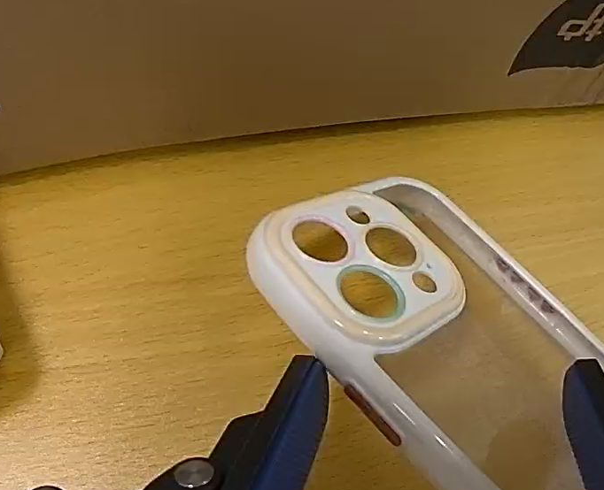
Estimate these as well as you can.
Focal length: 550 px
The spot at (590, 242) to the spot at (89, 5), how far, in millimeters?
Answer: 185 mm
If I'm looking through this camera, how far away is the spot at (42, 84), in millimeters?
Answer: 134 mm
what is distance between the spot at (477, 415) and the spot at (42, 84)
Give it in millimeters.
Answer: 152 mm
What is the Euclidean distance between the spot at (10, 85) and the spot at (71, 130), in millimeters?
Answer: 28 mm
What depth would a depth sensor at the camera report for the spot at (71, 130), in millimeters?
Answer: 155 mm
